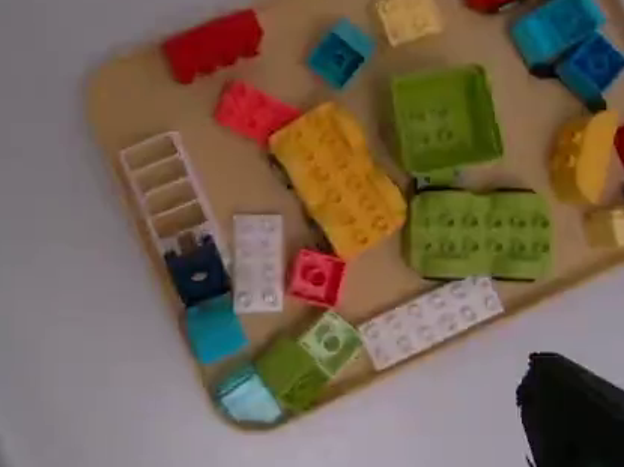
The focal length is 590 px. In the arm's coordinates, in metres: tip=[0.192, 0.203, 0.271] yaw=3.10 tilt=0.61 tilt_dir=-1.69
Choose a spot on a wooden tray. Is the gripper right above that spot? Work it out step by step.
Wooden tray: at (140, 101)
Going straight down, the gripper lands at: (221, 298)
Error right in the image ≈ -0.054 m
Error up in the image ≈ 0.131 m
Image right, in the arm's axes = (cos(yaw), sin(yaw)) = (cos(3.10), sin(3.10)) = (-0.999, 0.042)
Image up, in the arm's axes = (-sin(yaw), cos(yaw)) = (-0.042, -0.999)
Move = error right × image right + error up × image up = -0.054 × (-0.999, 0.042) + 0.131 × (-0.042, -0.999) = (0.048, -0.133) m
Target = tip + move = (0.192, 0.203) + (0.048, -0.133) = (0.240, 0.070) m
Distance to move = √(0.048² + (-0.133)²) = 0.141 m
Lined up (within 0.02 m)? 0.141 ≥ 0.02, so no
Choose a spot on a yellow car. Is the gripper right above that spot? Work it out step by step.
Yellow car: at (340, 179)
Going straight down, the gripper lands at: (221, 298)
Error right in the image ≈ 0.077 m
Error up in the image ≈ 0.074 m
Image right, in the arm's axes = (cos(yaw), sin(yaw)) = (cos(3.10), sin(3.10)) = (-0.999, 0.042)
Image up, in the arm's axes = (-sin(yaw), cos(yaw)) = (-0.042, -0.999)
Move = error right × image right + error up × image up = 0.077 × (-0.999, 0.042) + 0.074 × (-0.042, -0.999) = (-0.080, -0.071) m
Target = tip + move = (0.192, 0.203) + (-0.080, -0.071) = (0.112, 0.132) m
Distance to move = √((-0.080)² + (-0.071)²) = 0.107 m
Lined up (within 0.02 m)? 0.107 ≥ 0.02, so no
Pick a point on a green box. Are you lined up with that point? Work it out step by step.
Green box: at (445, 119)
Going straight down, the gripper lands at: (221, 298)
Error right in the image ≈ 0.149 m
Error up in the image ≈ 0.114 m
Image right, in the arm's axes = (cos(yaw), sin(yaw)) = (cos(3.10), sin(3.10)) = (-0.999, 0.042)
Image up, in the arm's axes = (-sin(yaw), cos(yaw)) = (-0.042, -0.999)
Move = error right × image right + error up × image up = 0.149 × (-0.999, 0.042) + 0.114 × (-0.042, -0.999) = (-0.154, -0.108) m
Target = tip + move = (0.192, 0.203) + (-0.154, -0.108) = (0.038, 0.095) m
Distance to move = √((-0.154)² + (-0.108)²) = 0.188 m
Lined up (within 0.02 m)? 0.188 ≥ 0.02, so no
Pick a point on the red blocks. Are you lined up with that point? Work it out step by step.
Red blocks: at (256, 111)
Going straight down, the gripper lands at: (221, 298)
Error right in the image ≈ 0.024 m
Error up in the image ≈ 0.122 m
Image right, in the arm's axes = (cos(yaw), sin(yaw)) = (cos(3.10), sin(3.10)) = (-0.999, 0.042)
Image up, in the arm's axes = (-sin(yaw), cos(yaw)) = (-0.042, -0.999)
Move = error right × image right + error up × image up = 0.024 × (-0.999, 0.042) + 0.122 × (-0.042, -0.999) = (-0.029, -0.121) m
Target = tip + move = (0.192, 0.203) + (-0.029, -0.121) = (0.163, 0.082) m
Distance to move = √((-0.029)² + (-0.121)²) = 0.124 m
Lined up (within 0.02 m)? 0.124 ≥ 0.02, so no
